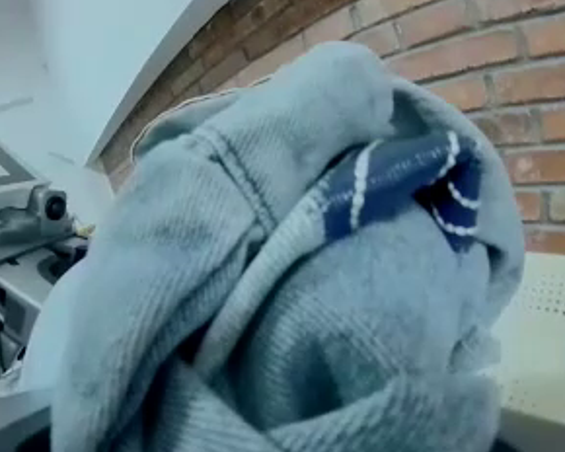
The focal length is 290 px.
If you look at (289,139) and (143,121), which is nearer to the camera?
(289,139)

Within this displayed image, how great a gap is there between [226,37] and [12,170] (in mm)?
678

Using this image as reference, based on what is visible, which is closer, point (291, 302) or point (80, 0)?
point (291, 302)

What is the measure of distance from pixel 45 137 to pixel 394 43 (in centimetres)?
244.4

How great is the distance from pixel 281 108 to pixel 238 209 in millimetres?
29

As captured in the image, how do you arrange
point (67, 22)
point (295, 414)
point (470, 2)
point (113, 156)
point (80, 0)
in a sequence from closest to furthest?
point (295, 414), point (470, 2), point (80, 0), point (67, 22), point (113, 156)

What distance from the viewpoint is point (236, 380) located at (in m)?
0.070

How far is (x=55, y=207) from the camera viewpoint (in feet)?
0.562

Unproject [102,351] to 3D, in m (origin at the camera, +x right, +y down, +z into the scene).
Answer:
(-0.040, 0.028, 0.056)

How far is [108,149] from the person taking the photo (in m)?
1.796

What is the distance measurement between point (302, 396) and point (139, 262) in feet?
0.170

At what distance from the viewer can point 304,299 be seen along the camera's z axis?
0.069 meters

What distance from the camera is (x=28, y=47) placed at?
5.461ft

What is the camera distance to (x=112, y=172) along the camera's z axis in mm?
1925

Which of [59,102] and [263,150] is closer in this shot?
[263,150]

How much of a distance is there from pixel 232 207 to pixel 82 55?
1572 mm

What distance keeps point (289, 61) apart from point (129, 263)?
25.32 inches

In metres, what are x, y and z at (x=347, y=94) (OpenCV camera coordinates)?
(0.018, -0.036, 0.078)

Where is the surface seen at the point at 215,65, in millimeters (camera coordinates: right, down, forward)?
(-176, -444, 744)

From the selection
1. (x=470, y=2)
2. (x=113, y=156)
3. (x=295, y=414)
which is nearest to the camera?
(x=295, y=414)

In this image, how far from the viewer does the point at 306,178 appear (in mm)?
77

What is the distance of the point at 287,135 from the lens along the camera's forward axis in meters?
0.075

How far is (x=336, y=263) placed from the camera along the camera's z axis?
73mm
